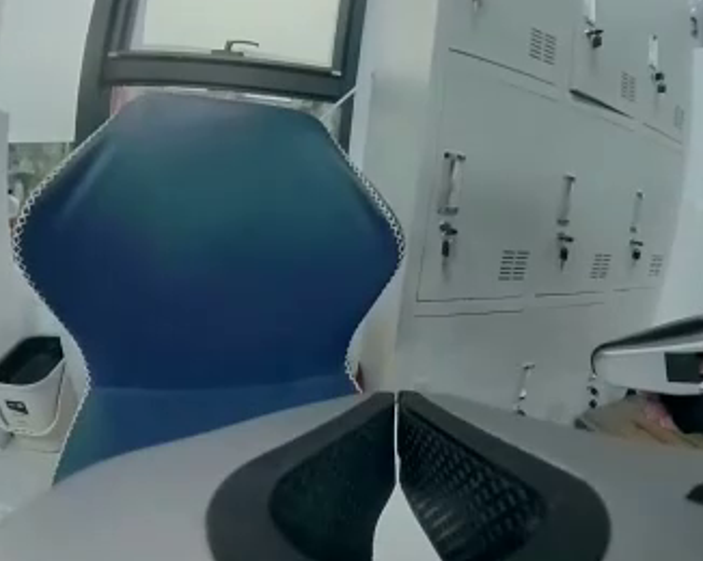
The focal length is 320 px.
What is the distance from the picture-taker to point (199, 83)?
1.06m

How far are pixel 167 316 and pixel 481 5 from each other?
2.350 feet

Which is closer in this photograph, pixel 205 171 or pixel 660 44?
pixel 205 171

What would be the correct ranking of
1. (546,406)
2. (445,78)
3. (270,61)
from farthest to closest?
1. (270,61)
2. (546,406)
3. (445,78)

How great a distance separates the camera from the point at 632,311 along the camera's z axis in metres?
0.76

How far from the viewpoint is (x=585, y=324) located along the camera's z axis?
28.16 inches

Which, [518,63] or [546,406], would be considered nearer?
[518,63]

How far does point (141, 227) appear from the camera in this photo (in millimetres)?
360

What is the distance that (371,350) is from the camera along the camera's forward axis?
72.8 cm

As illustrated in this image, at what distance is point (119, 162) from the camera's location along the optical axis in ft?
1.14

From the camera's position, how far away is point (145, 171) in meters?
0.36

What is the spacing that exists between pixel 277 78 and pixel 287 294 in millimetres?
1036

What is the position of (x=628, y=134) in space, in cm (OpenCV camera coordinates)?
(67.6, -34.3, 58.0)

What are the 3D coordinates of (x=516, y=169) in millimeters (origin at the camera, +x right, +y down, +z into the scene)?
(314, -209, 549)

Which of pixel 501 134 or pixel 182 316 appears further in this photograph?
pixel 501 134

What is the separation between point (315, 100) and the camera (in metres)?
1.14

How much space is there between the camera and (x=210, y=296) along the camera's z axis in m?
0.40

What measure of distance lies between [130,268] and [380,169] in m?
0.55

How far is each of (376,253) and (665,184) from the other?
35.91 inches

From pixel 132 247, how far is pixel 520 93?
67.7 centimetres

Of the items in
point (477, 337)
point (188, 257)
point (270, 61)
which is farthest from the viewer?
point (270, 61)

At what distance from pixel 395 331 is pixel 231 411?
1.010 feet

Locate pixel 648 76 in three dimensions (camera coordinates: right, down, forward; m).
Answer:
(0.773, -0.519, 0.545)
